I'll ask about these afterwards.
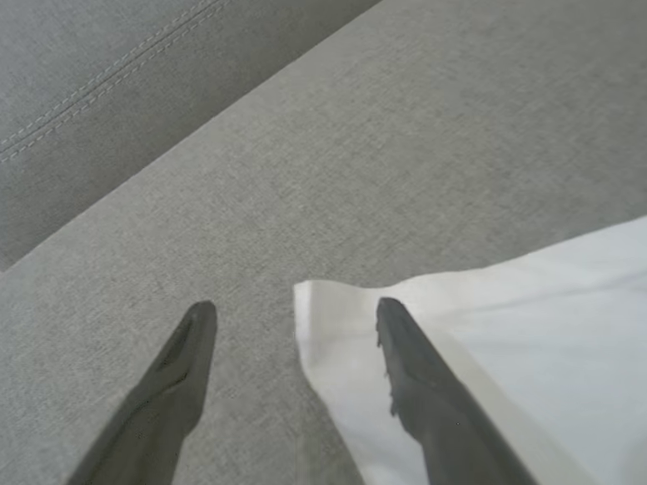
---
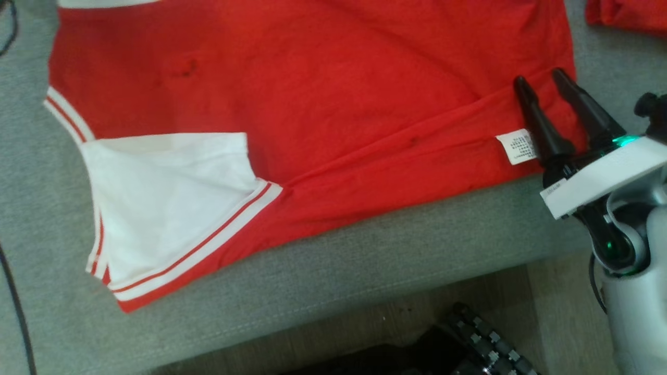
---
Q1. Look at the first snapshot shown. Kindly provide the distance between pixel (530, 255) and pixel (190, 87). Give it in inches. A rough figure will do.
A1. 9 inches

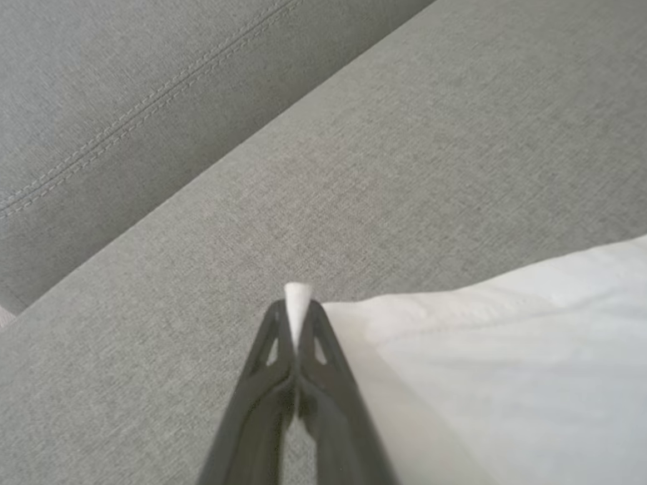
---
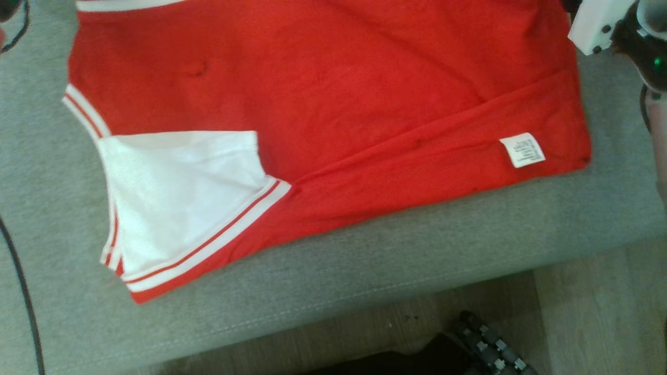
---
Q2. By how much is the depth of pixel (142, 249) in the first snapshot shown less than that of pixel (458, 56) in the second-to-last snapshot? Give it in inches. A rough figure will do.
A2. 2 inches

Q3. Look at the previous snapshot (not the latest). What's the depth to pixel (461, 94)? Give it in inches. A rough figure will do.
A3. 8 inches

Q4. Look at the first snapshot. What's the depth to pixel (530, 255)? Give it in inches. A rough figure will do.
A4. 5 inches

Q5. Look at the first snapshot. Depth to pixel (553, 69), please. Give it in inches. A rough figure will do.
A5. 6 inches

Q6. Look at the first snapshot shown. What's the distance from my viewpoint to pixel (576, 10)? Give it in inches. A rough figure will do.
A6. 7 inches

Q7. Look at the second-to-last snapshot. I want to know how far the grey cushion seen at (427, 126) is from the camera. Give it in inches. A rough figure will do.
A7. 7 inches

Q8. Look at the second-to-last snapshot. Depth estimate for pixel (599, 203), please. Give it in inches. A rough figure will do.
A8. 6 inches

